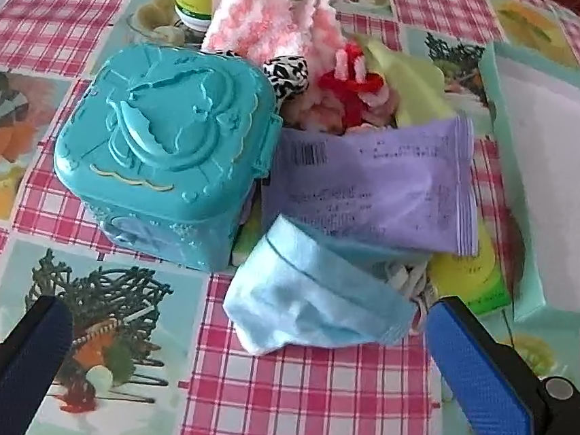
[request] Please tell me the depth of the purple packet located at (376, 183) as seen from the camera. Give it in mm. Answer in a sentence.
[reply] The depth of the purple packet located at (376, 183) is 183 mm.
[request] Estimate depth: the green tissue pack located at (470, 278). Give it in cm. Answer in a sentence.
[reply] The green tissue pack located at (470, 278) appears at a camera distance of 19.4 cm.
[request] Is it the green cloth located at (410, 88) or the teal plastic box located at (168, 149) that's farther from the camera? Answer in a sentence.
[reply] Comparing how far the green cloth located at (410, 88) and the teal plastic box located at (168, 149) are from the camera, the farther is the green cloth.
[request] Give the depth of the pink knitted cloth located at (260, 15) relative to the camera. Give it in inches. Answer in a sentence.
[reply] The pink knitted cloth located at (260, 15) sits 9.9 in from the camera.
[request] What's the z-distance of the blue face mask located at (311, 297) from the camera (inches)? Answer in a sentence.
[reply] The camera is separated from the blue face mask located at (311, 297) by 6.2 in.
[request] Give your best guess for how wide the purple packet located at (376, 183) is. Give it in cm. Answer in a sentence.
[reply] From the image, the width of the purple packet located at (376, 183) is estimated at 5.6 cm.
